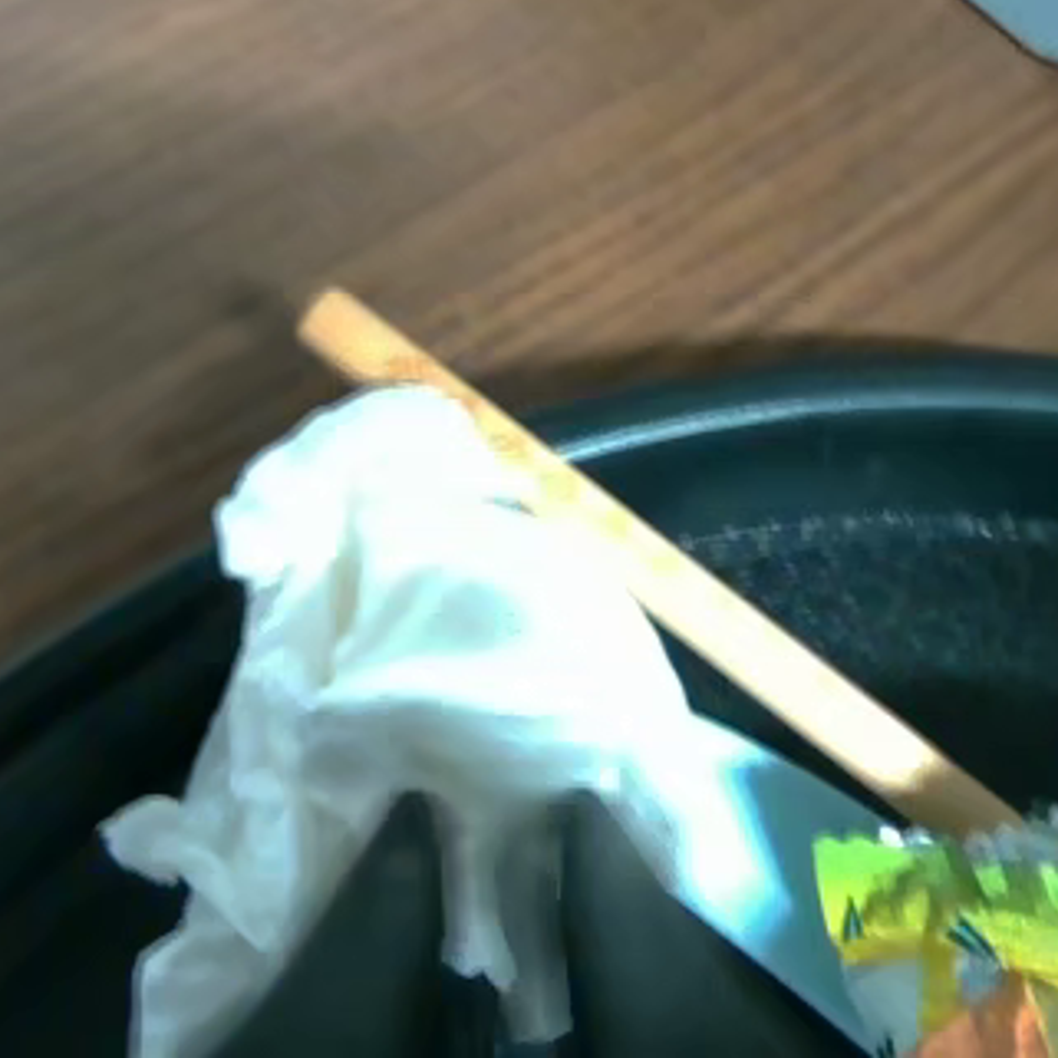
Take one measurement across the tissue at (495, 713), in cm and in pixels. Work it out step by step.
Real size: about 4.5 cm
Endpoints: (214, 727), (684, 704)
Apparent size = sqrt((684 - 214)^2 + (727 - 704)^2) = 471 px
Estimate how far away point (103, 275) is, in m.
0.16
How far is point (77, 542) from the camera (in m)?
0.14
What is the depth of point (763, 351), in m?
0.16
